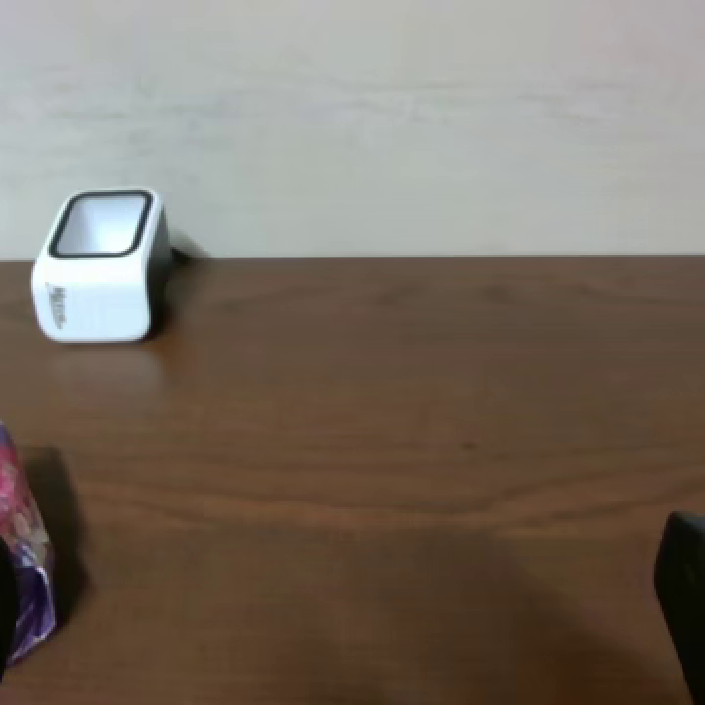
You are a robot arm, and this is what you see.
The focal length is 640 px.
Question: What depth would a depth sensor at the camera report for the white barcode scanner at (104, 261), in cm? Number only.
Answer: 47.0

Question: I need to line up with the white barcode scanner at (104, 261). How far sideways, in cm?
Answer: 16.4 left

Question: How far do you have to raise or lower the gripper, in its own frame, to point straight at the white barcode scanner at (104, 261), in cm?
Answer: 6.4 down

